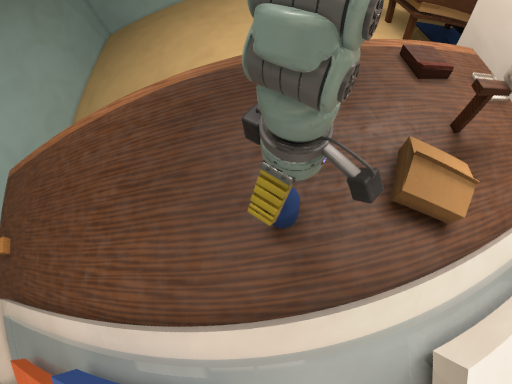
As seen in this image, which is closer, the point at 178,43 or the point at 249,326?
the point at 249,326

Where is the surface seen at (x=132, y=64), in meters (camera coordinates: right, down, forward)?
(-1.441, -1.487, 2.061)

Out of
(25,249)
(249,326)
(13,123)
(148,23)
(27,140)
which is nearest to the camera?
(249,326)

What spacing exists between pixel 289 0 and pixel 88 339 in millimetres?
718

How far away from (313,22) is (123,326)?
61.5 cm

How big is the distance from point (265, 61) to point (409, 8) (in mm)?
2429

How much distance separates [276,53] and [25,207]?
1233 mm

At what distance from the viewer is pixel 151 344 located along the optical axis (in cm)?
36.2

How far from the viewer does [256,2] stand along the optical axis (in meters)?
0.098

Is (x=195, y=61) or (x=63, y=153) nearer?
(x=63, y=153)

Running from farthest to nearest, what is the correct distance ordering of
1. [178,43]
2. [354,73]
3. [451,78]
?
[178,43]
[451,78]
[354,73]

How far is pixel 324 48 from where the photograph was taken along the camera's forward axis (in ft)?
0.316

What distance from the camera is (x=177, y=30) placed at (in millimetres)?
2141

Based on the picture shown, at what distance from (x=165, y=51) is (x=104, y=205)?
2.212 metres

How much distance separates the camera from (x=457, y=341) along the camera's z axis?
22.3 cm

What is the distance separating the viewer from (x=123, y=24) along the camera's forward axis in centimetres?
255.5

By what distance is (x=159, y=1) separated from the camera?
239.6cm

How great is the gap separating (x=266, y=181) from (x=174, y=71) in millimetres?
2118

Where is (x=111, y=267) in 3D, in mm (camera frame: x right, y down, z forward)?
(-393, 206, 502)

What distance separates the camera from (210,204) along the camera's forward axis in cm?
51.4

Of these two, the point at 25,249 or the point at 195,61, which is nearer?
the point at 25,249

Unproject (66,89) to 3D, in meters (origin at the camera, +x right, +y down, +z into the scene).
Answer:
(-2.278, -1.232, 1.828)

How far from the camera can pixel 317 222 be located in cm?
46.4
